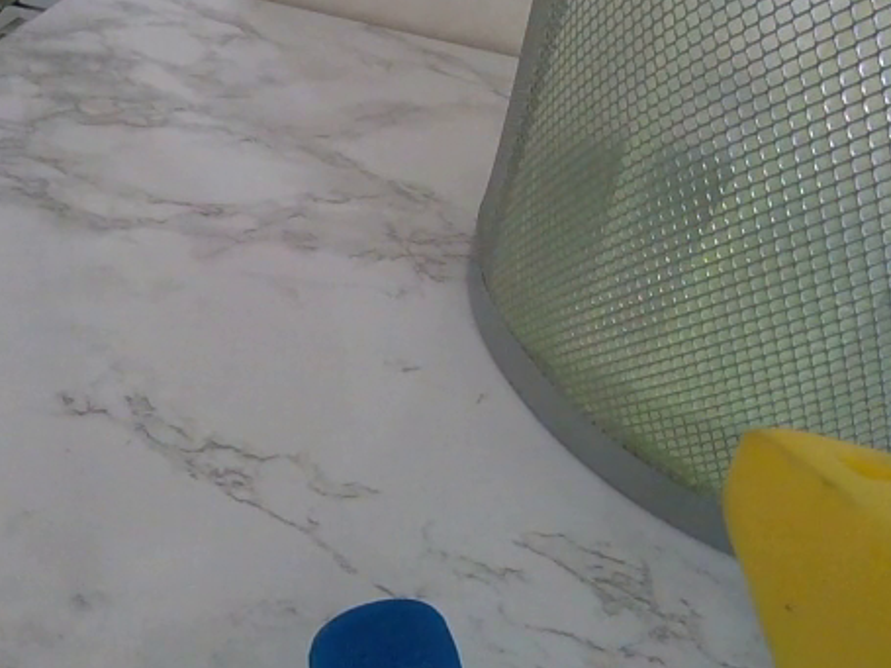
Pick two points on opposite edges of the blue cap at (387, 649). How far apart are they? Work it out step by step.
True size ≈ 2.9 cm
Edges: (310, 649), (457, 649)
Apparent size = 457 − 310 = 147 px
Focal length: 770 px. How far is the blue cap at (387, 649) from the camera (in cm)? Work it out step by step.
Depth = focal length × true size ÷ apparent size = 770 × 2.9 ÷ 147 = 15.2 cm
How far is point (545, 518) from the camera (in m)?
0.220
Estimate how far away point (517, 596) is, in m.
0.200
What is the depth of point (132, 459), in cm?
21.6
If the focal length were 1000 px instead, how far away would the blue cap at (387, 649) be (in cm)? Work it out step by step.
Depth = focal length × true size ÷ apparent size = 1000 × 2.9 ÷ 147 = 19.7 cm
